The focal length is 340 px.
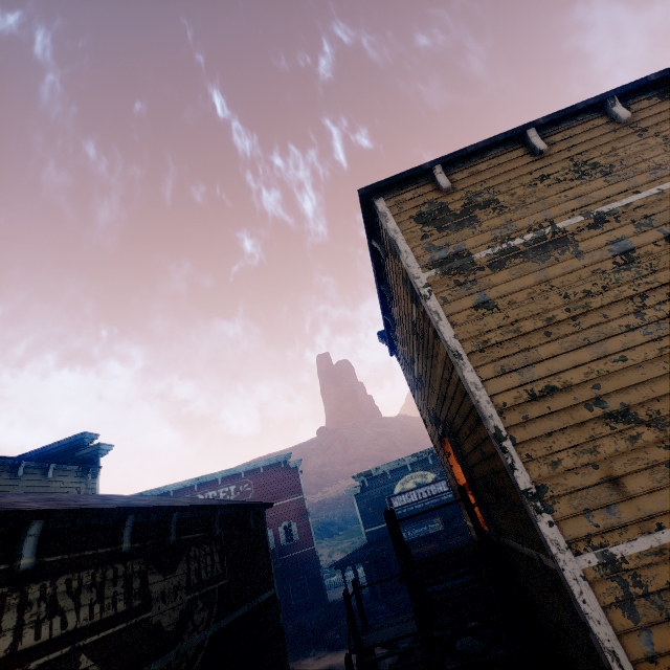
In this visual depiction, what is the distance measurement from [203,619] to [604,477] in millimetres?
7020

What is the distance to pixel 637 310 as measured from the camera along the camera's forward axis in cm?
447

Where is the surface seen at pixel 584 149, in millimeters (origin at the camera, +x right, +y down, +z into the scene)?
(4326, -3220, 5805)

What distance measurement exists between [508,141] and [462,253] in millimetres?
2638

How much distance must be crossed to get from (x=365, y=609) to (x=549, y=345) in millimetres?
24748

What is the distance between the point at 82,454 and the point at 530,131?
1983 cm

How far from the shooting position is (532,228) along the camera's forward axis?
17.6ft

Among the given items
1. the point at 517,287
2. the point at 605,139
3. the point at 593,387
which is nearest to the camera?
the point at 593,387

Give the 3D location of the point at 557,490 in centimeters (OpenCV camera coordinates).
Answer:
(253, 177, 382)

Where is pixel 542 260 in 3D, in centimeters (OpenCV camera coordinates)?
(316, -114, 509)

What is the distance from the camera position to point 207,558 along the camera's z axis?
22.7ft

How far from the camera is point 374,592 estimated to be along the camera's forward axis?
74.8 ft

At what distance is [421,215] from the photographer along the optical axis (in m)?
5.98

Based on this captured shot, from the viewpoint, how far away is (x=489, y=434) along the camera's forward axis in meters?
4.32

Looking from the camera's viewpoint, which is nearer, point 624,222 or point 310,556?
point 624,222

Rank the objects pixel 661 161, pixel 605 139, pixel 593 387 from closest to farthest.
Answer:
pixel 593 387 → pixel 661 161 → pixel 605 139

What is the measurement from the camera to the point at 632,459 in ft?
12.5

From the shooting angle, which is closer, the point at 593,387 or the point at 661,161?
the point at 593,387

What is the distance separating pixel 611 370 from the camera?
4.22 meters

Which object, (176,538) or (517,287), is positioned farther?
(176,538)

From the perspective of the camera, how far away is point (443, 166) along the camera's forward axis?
20.6 ft

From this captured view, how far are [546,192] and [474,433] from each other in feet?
13.7

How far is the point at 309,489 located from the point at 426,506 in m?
58.2
